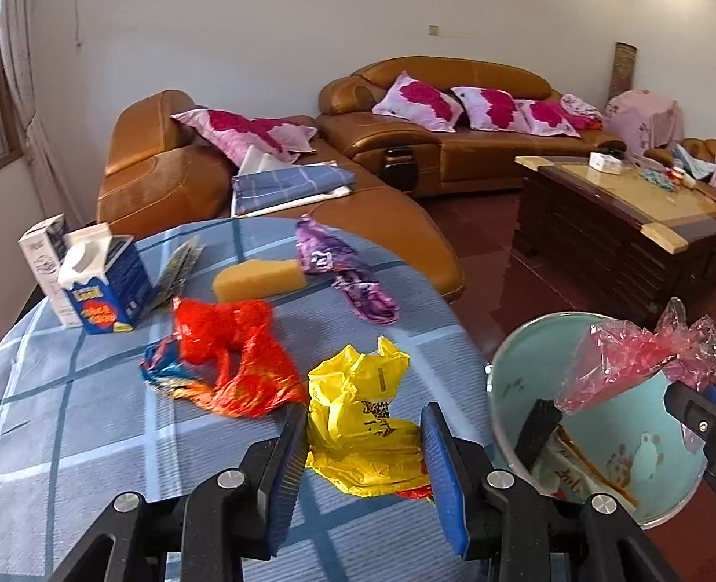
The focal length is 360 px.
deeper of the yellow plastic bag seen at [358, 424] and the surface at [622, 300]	surface at [622, 300]
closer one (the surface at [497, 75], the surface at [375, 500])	surface at [375, 500]
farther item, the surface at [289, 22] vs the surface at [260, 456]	surface at [289, 22]
